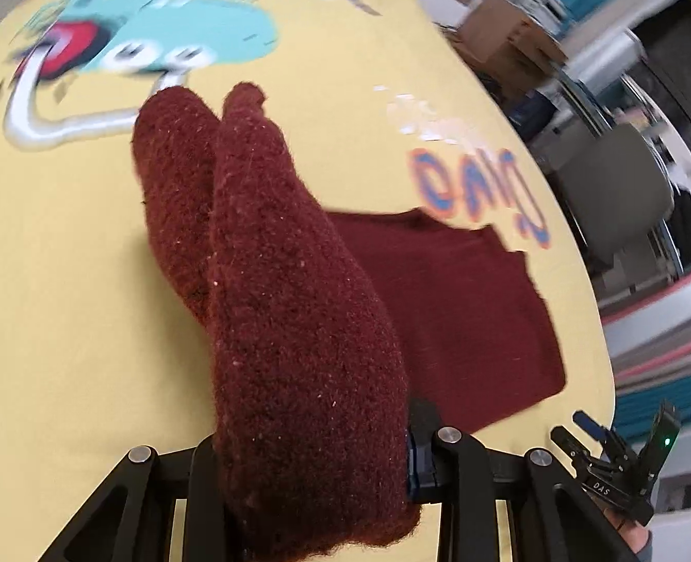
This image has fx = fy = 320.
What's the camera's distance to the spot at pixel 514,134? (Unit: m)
0.717 metres
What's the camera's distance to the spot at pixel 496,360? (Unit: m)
0.311 metres
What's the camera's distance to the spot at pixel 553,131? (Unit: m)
1.603 metres
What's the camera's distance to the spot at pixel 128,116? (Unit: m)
0.236 metres
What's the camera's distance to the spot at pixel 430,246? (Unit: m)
0.322 metres
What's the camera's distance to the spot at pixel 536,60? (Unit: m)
1.227 metres
